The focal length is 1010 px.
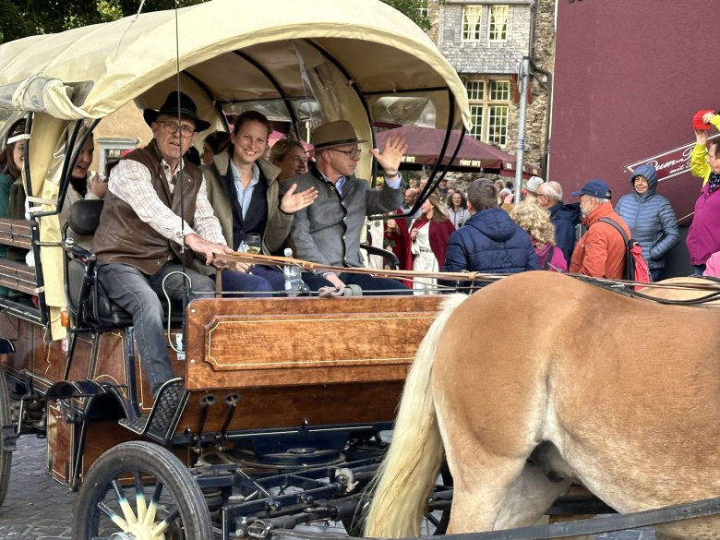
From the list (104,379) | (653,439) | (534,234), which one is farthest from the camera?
(534,234)

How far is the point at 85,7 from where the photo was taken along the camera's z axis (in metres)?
13.5

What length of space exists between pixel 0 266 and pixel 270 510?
2.65 m

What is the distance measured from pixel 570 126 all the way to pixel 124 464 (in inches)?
351

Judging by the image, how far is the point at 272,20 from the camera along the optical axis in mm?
4324

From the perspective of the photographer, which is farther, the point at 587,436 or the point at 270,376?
the point at 270,376

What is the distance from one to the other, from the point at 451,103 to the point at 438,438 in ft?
7.71

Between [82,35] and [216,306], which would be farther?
[82,35]

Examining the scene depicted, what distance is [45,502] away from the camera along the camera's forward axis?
593cm

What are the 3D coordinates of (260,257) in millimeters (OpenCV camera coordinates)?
(-426, -55, 4316)

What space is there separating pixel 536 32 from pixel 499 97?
2570mm

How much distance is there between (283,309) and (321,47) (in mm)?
2385

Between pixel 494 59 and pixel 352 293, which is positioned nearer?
pixel 352 293

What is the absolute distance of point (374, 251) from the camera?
6258mm

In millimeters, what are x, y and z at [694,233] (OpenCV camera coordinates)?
(2668, -294, 8023)

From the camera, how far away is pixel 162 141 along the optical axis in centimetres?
499

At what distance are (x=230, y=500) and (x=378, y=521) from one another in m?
0.68

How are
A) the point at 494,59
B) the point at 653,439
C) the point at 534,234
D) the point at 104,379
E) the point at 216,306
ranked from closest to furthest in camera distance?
the point at 653,439 → the point at 216,306 → the point at 104,379 → the point at 534,234 → the point at 494,59

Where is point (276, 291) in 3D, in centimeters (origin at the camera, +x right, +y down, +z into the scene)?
(-38, 10, 460)

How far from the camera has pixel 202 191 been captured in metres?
5.08

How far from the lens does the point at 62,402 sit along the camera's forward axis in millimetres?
4980

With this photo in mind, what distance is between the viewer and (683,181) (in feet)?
33.4

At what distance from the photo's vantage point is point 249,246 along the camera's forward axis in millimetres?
5332
